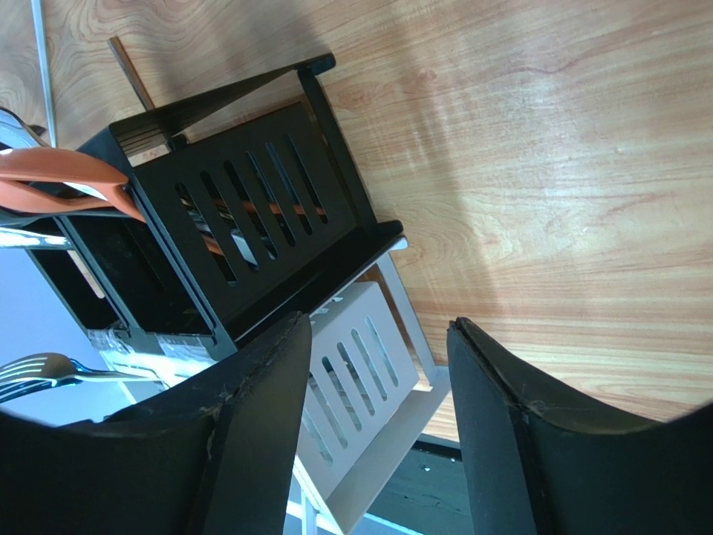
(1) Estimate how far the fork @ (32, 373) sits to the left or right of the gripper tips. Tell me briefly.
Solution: 0.214 m left, more or less.
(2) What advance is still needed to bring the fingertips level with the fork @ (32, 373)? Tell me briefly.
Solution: 0.053 m forward.
